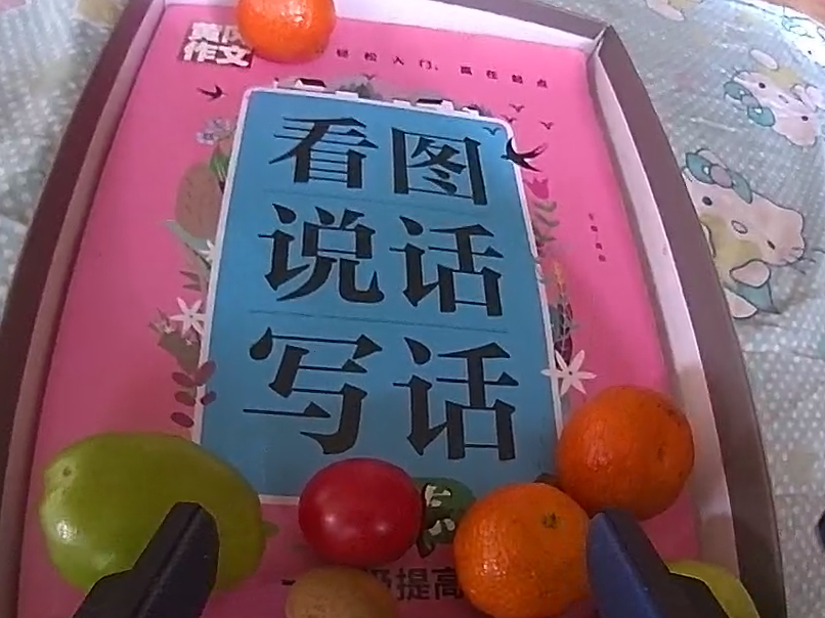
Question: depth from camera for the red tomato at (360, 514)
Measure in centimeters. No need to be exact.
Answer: 15

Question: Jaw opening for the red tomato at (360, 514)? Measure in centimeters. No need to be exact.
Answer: 3

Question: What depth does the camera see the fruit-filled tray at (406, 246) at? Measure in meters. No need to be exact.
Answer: 0.22

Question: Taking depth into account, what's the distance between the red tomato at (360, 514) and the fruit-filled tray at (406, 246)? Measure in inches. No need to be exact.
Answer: 4

